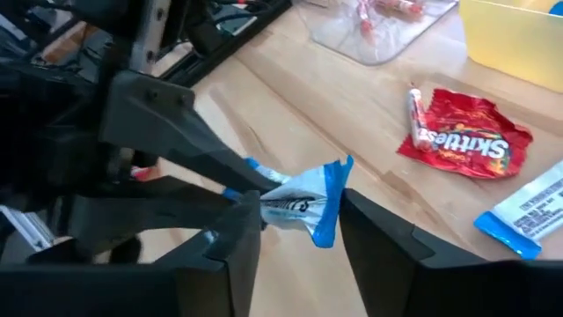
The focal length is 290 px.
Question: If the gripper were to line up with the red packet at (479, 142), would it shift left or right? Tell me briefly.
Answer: With respect to the fingers, the red packet at (479, 142) is located on the right.

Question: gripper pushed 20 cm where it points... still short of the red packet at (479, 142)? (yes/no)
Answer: no

